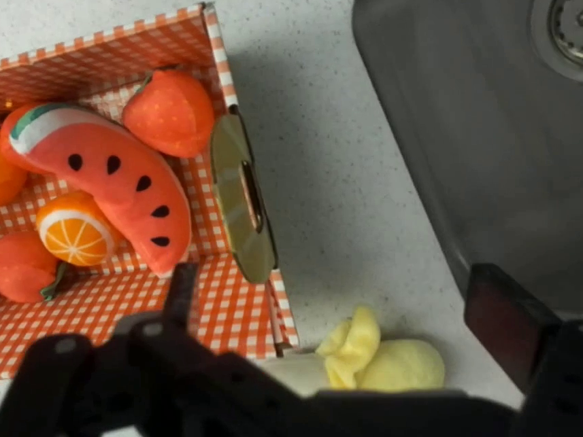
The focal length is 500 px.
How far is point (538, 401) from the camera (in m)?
0.085
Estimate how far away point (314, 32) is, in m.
0.308
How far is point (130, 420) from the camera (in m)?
0.116
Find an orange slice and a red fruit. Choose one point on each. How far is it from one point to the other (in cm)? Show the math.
Orange slice: pixel (79, 234), depth ≈ 32.6 cm
Red fruit: pixel (169, 110), depth ≈ 28.6 cm
Offset across the image ≈ 9.7 cm
Depth offset = 32.6 - 28.6 = 4.0 cm
Distance = √(offset across the image² + depth offset²) = √(9.7² + 4.0²) = 10.5 cm
